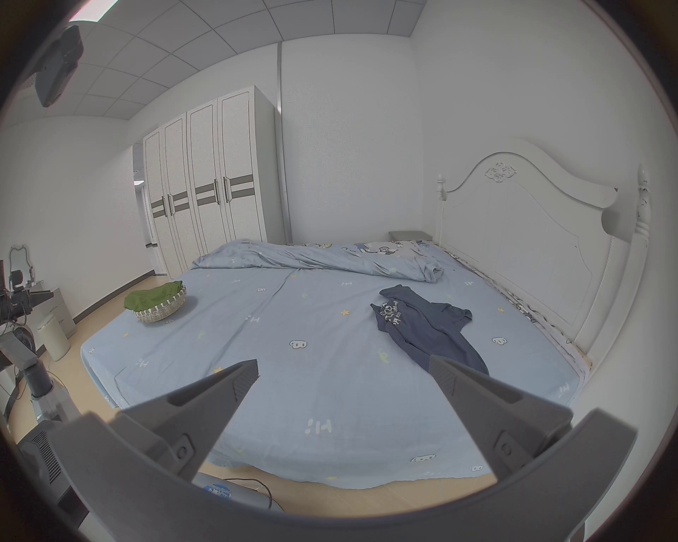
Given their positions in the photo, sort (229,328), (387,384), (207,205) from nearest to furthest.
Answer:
(387,384), (229,328), (207,205)

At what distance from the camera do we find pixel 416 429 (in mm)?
262

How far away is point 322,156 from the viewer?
5.791 ft

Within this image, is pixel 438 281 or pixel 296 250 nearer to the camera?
pixel 438 281

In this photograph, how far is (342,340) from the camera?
1.691ft

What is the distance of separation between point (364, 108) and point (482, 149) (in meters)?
1.413

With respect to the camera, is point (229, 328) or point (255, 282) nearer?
point (229, 328)

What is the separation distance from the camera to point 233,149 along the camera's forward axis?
1302 millimetres

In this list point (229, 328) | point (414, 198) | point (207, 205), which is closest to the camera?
point (229, 328)

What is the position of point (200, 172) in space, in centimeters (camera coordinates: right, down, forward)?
(-134.5, -96.1, 137.1)

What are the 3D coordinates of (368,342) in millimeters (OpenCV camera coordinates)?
(83, 205, 503)

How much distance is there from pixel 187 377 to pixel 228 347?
151 mm

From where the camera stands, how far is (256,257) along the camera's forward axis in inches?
45.56

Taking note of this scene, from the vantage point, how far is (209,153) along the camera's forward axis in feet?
4.285

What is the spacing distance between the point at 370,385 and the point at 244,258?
1130 mm

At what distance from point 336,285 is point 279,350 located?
0.427 meters

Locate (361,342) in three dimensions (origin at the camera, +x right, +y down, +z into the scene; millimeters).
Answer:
(64, 203, 506)

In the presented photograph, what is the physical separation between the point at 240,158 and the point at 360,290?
1.542m

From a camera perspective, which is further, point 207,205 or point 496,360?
point 207,205

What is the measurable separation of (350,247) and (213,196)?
54.94 inches

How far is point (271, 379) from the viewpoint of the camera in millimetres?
389

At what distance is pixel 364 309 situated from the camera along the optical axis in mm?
659

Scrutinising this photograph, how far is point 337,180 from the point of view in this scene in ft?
6.086
